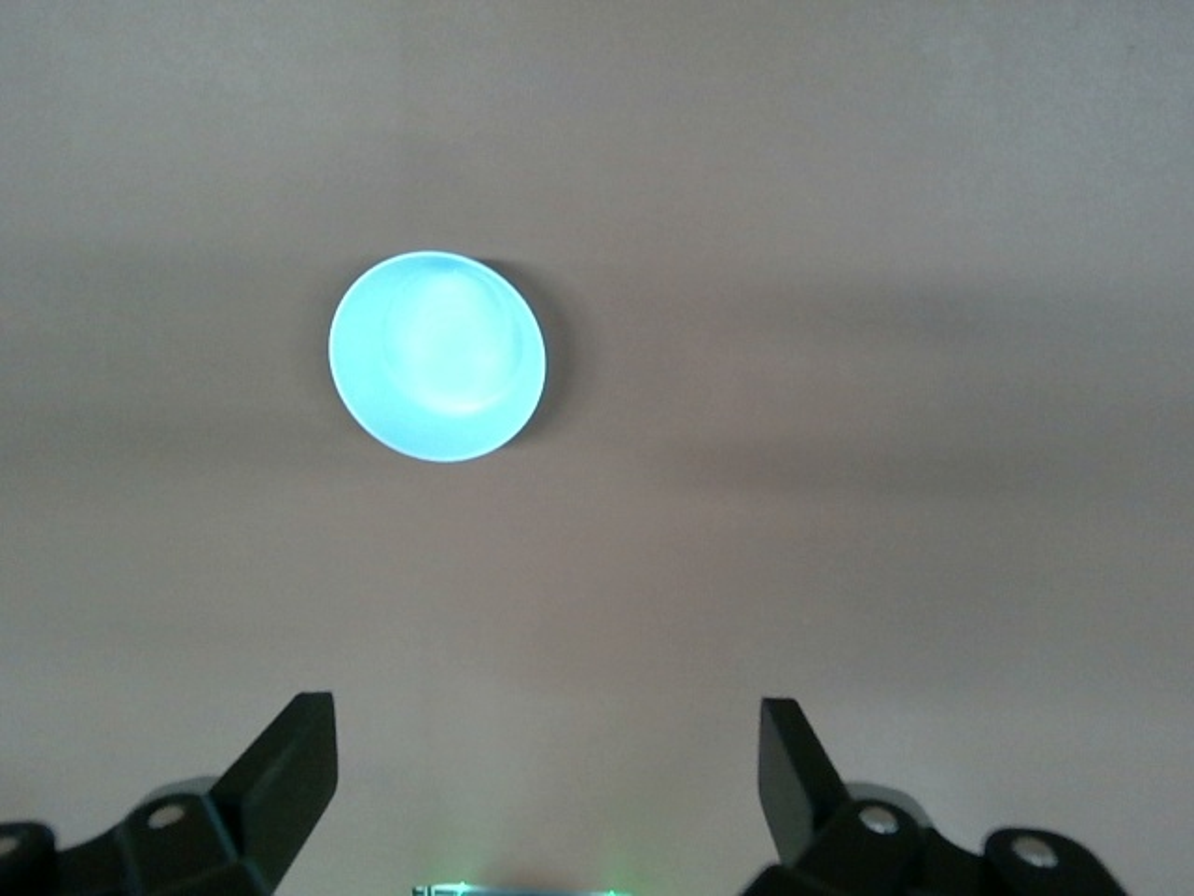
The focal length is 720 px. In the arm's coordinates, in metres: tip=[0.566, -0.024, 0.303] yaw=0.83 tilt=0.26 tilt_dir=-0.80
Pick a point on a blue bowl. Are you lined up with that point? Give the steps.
Blue bowl: pixel (439, 357)
Going straight down, the gripper lands at: (584, 368)
Error right in the picture ≈ -0.089 m
Error up in the picture ≈ 0.009 m
Picture right, in the arm's axes = (cos(yaw), sin(yaw)) = (cos(0.83), sin(0.83)) = (0.675, 0.738)
Picture up, in the arm's axes = (-sin(yaw), cos(yaw)) = (-0.738, 0.675)
Move = error right × picture right + error up × picture up = -0.089 × (0.675, 0.738) + 0.009 × (-0.738, 0.675) = (-0.067, -0.060) m
New position = tip + move = (0.566, -0.024) + (-0.067, -0.060) = (0.499, -0.084) m
Distance to move = √((-0.067)² + (-0.060)²) = 0.090 m
Lined up (within 0.02 m)? 0.090 ≥ 0.02, so no
